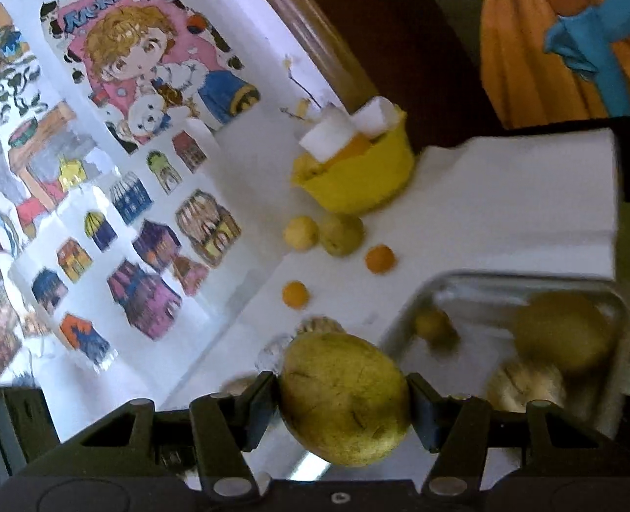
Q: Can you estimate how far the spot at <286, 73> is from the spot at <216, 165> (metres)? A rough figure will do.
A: 0.22 m
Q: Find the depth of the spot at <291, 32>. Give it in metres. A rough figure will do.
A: 0.56 m
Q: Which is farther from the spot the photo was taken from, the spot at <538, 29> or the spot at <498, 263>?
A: the spot at <538, 29>
